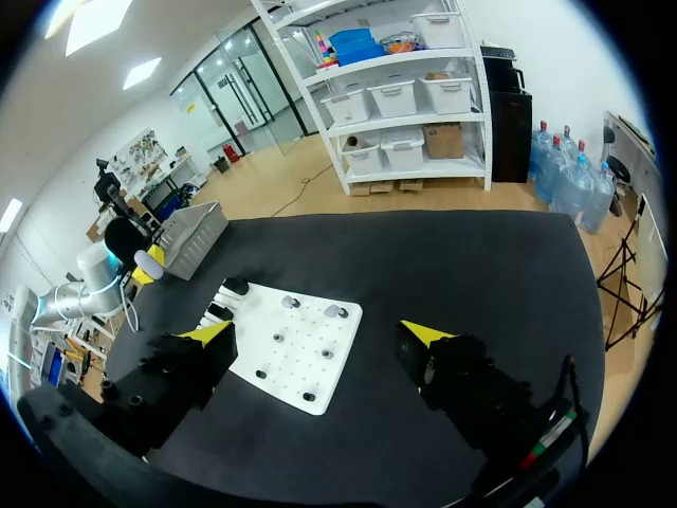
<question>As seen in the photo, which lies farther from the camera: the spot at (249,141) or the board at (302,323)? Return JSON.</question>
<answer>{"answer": "spot at (249,141)"}</answer>
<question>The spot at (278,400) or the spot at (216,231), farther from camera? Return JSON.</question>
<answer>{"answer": "spot at (216,231)"}</answer>
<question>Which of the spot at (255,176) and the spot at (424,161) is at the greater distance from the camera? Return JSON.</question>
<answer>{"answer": "spot at (255,176)"}</answer>
